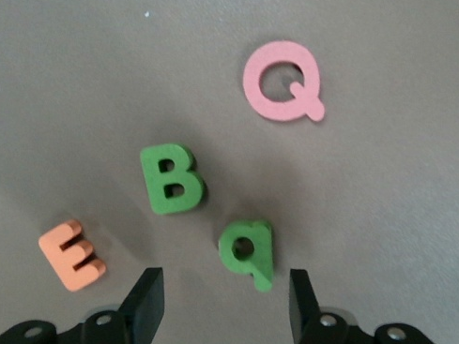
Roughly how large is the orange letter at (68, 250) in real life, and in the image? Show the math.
True size ≈ 3.2 cm
Edge pixels: (55, 228), (89, 283)
Apparent size = √((89 - 55)² + (283 - 228)²) = 65 px
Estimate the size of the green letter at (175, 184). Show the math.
True size ≈ 3.1 cm
Edge pixels: (166, 144), (181, 211)
Apparent size = √((181 - 166)² + (211 - 144)²) = 69 px
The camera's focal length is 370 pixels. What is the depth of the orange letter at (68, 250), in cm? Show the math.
Depth = focal length × true size / apparent size = 370 × 3.2 / 65 = 18.2 cm
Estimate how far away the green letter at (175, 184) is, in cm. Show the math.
Depth = focal length × true size / apparent size = 370 × 3.1 / 69 = 16.6 cm
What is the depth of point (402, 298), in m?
0.173
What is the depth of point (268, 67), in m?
0.155
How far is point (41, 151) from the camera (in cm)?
17.7
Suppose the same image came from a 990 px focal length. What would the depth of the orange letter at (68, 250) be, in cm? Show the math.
Depth = focal length × true size / apparent size = 990 × 3.2 / 65 = 48.7 cm
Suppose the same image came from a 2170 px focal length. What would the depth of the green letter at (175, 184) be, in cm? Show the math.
Depth = focal length × true size / apparent size = 2170 × 3.1 / 69 = 97.5 cm
